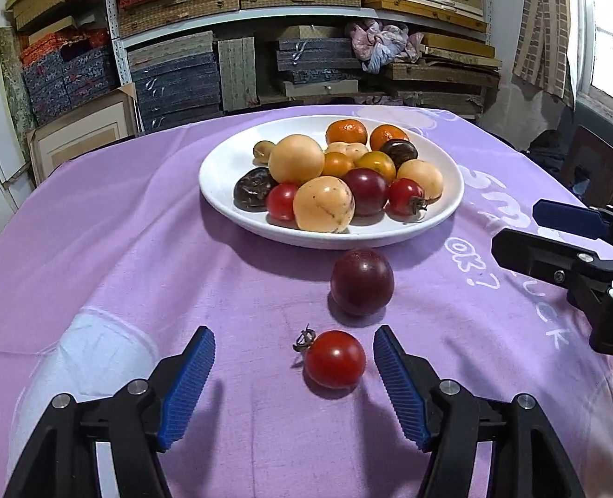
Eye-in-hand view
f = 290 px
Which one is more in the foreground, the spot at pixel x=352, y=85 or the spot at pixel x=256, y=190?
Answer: The spot at pixel x=256, y=190.
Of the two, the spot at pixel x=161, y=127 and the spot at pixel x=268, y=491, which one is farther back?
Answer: The spot at pixel x=161, y=127.
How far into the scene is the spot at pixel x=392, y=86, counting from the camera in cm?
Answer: 117 centimeters.
